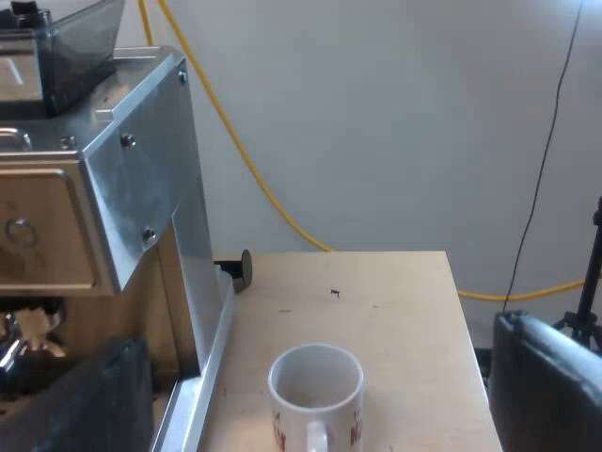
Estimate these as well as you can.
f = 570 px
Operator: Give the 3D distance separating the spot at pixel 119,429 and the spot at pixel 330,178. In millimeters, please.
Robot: ~1171 mm
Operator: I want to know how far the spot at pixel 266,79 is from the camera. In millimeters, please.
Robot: ~1182 mm
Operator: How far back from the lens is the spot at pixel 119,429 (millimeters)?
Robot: ~94 mm
